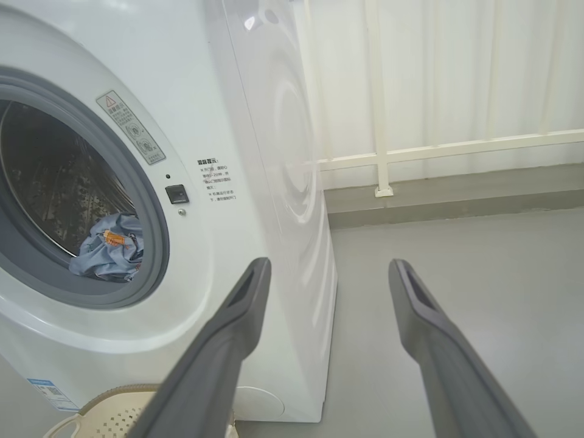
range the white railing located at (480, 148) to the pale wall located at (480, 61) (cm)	30
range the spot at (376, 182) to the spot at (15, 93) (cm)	117
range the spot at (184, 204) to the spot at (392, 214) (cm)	93
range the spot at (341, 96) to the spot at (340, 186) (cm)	38
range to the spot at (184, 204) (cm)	37
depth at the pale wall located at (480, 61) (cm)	103
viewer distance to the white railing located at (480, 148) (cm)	110
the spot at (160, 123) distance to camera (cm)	31
